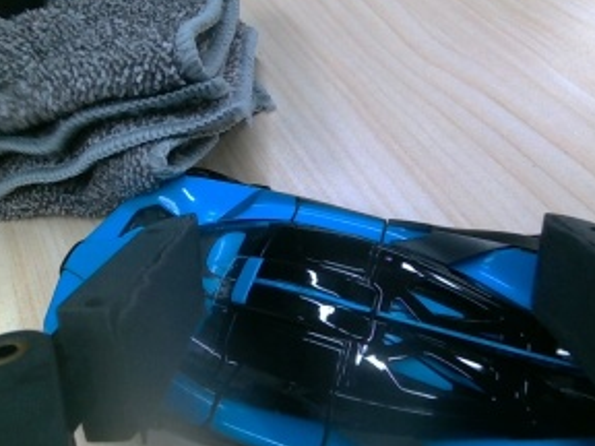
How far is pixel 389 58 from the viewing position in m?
0.18

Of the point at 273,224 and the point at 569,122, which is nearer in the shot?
the point at 273,224

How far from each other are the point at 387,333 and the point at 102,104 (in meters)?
0.10

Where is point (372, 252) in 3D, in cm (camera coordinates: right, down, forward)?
(1.8, 0.7, 10.5)

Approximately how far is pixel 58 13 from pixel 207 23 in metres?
0.06

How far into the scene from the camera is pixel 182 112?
0.13m

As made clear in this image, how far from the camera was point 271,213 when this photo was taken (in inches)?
4.81

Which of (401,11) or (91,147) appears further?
(401,11)

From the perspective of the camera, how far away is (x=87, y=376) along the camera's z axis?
0.206 ft

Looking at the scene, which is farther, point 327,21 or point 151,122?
point 327,21

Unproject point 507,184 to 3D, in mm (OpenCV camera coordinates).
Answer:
(70, -13, 144)

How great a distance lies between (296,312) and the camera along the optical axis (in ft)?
0.31

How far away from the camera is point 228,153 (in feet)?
0.55

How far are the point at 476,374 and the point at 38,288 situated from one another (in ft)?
0.44

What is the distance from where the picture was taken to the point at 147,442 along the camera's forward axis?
0.11m

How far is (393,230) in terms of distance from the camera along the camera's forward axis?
114mm

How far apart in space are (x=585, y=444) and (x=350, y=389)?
46 millimetres

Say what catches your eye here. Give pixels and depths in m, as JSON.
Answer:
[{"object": "car", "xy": [306, 226], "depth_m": 0.115}, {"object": "cloth", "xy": [87, 83], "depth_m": 0.130}]
